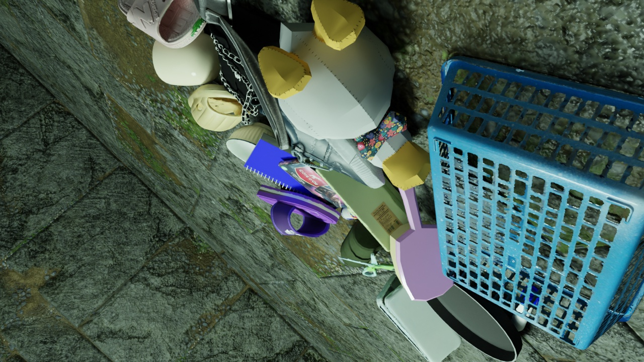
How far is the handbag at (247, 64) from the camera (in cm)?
71.4
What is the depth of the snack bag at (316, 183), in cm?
84.4
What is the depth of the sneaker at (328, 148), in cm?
69.0
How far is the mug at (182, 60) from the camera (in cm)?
82.4
